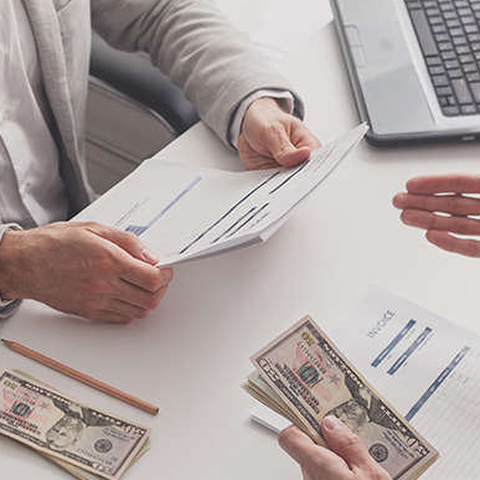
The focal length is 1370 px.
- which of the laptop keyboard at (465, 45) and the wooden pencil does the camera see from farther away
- The laptop keyboard
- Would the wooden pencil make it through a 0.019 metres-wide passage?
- Yes
